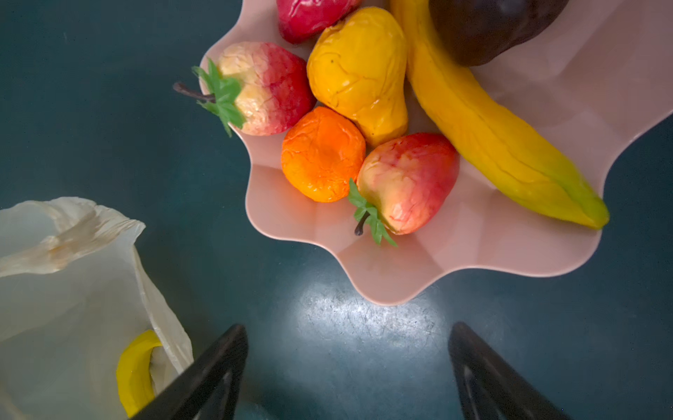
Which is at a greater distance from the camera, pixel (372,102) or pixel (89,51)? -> pixel (89,51)
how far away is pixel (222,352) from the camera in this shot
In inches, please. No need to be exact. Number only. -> 3
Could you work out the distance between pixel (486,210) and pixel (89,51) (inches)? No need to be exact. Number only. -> 18
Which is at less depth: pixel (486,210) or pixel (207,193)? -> pixel (486,210)
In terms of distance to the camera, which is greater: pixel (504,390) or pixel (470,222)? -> pixel (470,222)
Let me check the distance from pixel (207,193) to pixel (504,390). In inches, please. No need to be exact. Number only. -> 11
